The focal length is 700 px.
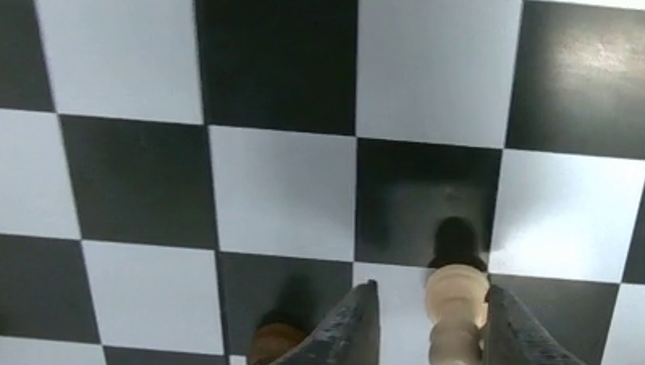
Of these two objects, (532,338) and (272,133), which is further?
(272,133)

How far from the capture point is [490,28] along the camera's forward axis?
0.447 feet

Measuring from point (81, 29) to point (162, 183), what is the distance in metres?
0.036

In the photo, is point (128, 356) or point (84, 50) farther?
point (128, 356)

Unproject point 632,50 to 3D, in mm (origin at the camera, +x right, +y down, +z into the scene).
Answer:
(62, -26, 133)

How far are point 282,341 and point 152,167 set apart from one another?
0.051 m

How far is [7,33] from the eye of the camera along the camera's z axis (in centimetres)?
15.6

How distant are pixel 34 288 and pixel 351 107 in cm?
9.4

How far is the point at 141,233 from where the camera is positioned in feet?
0.565

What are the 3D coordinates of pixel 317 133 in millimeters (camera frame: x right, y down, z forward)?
(0, -10, 153)

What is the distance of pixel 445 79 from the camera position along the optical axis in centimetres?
14.2

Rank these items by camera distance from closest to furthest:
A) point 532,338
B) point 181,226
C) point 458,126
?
point 532,338, point 458,126, point 181,226

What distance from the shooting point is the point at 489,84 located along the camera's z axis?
0.141 m

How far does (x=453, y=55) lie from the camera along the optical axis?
0.460ft

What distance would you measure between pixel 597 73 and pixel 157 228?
0.343ft

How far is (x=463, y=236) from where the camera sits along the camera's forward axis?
0.516 feet

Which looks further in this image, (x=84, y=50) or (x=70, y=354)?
(x=70, y=354)

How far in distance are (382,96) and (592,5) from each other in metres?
0.046

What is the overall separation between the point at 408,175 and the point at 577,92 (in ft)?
0.132

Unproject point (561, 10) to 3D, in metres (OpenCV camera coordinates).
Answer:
(0.047, -0.034, 0.132)

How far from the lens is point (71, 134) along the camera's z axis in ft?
0.537

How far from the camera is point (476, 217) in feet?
0.508

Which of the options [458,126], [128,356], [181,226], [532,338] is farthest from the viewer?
[128,356]
